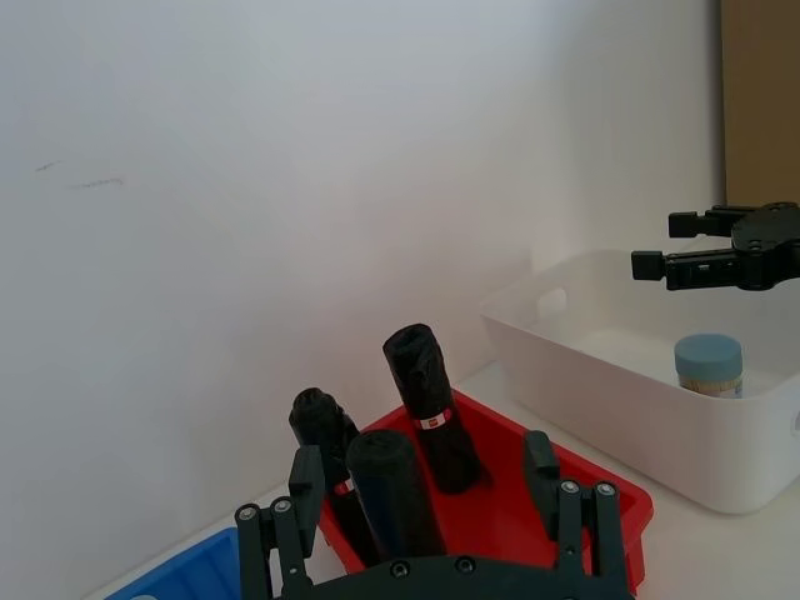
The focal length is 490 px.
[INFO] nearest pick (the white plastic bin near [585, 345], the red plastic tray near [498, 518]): The red plastic tray
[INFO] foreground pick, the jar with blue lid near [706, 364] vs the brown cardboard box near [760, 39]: The jar with blue lid
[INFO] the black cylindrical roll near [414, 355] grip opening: 37 millimetres
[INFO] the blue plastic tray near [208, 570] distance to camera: 381 millimetres
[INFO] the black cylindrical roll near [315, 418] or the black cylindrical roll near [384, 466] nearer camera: The black cylindrical roll near [384, 466]
